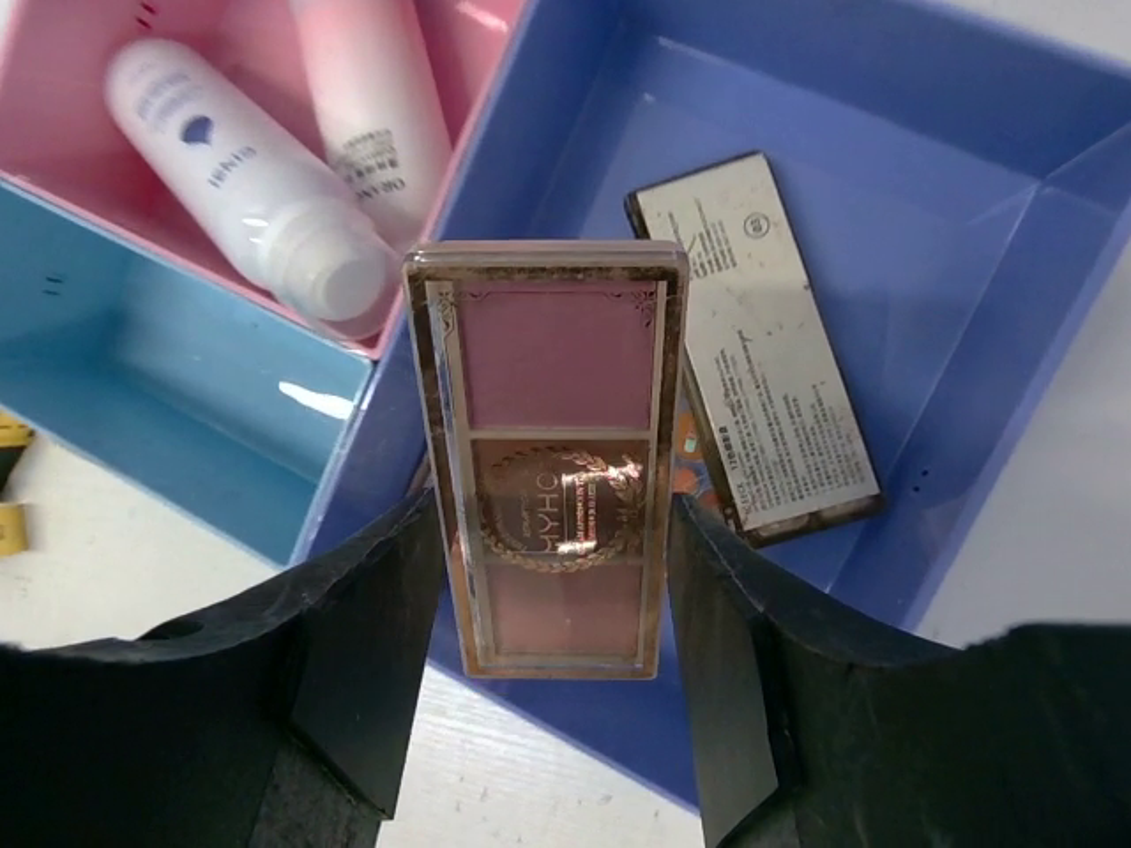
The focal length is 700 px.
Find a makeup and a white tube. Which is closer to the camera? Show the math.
Makeup: at (548, 340), depth ≈ 12.1 cm
White tube: at (265, 198), depth ≈ 19.9 cm
Compare the depths: 12.1 < 19.9
Answer: makeup
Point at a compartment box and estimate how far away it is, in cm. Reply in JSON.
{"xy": [948, 149], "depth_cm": 23.6}
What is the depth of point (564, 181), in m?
0.262
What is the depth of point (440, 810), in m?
0.287
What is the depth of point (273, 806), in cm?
7.2
